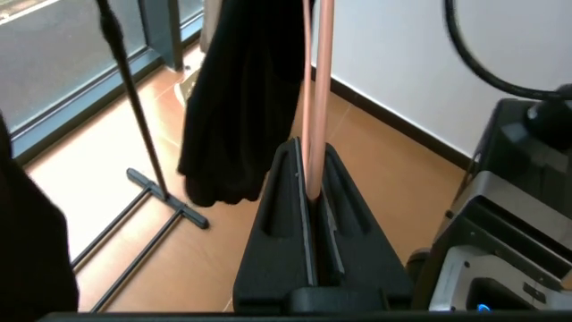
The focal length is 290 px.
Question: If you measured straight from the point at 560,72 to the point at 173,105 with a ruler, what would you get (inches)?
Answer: 62.5 inches

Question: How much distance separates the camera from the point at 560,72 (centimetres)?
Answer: 103.3 centimetres

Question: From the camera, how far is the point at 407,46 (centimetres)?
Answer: 126.3 centimetres

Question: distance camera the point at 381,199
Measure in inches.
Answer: 53.1 inches

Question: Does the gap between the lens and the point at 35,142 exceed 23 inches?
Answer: Yes

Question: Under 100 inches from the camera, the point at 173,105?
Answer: Yes

